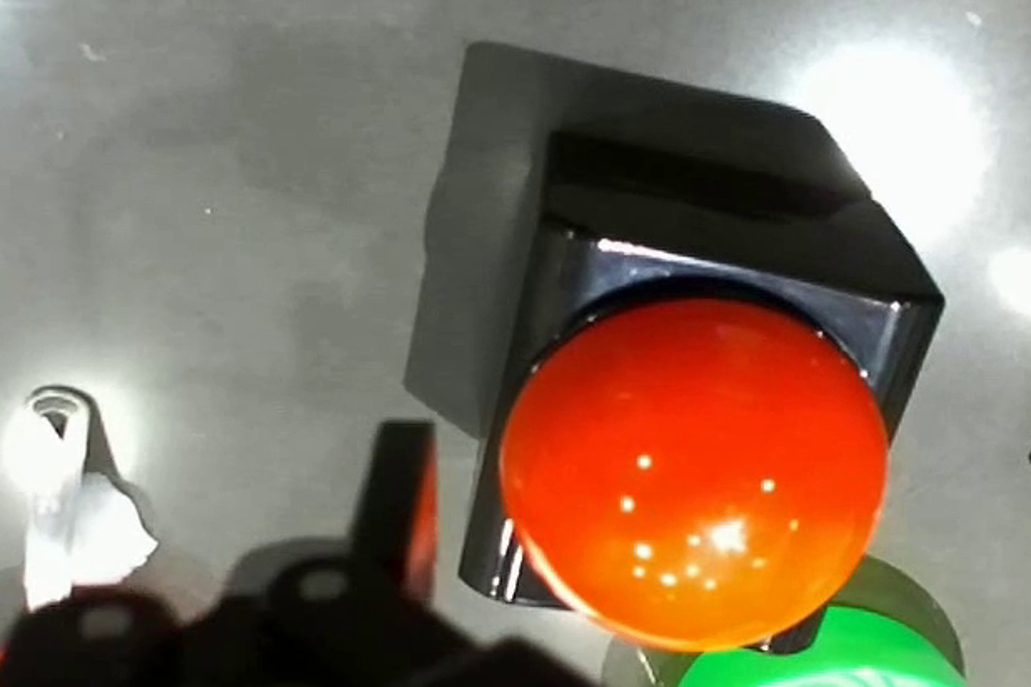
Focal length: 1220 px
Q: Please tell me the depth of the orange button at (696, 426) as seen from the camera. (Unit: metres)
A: 0.258 metres
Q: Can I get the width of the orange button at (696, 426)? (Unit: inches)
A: 3.4 inches
